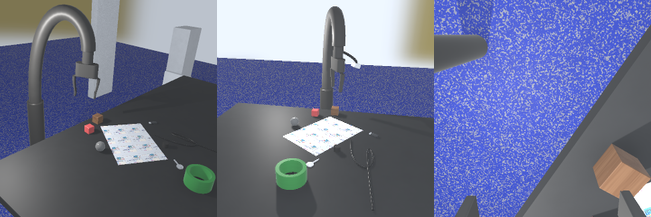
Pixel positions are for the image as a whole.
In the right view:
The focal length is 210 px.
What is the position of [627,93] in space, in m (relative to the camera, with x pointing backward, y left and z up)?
(-0.224, -0.090, 0.016)

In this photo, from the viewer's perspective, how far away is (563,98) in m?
0.90

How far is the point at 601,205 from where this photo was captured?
274 mm

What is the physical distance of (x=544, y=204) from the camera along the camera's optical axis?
0.28m

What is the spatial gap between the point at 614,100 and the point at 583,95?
672 mm

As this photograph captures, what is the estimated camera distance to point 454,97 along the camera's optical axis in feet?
3.00

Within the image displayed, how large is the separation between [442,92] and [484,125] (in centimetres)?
21.9

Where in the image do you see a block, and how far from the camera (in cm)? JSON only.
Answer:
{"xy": [619, 172], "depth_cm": 21.3}

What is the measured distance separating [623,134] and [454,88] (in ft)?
2.67

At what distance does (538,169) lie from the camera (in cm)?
101.7

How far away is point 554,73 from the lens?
86.5 centimetres

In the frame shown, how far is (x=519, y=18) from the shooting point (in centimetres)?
80.4

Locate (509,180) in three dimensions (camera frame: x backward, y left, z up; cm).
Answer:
(-104.4, 16.0, -35.0)

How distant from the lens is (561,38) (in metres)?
0.82

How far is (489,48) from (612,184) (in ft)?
2.47
